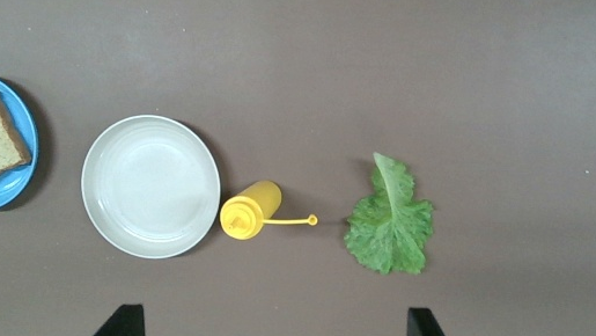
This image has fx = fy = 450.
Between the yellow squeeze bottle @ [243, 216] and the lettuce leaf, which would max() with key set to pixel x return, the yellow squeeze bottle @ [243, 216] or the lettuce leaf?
the lettuce leaf

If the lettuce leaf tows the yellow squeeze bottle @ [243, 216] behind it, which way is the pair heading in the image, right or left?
right

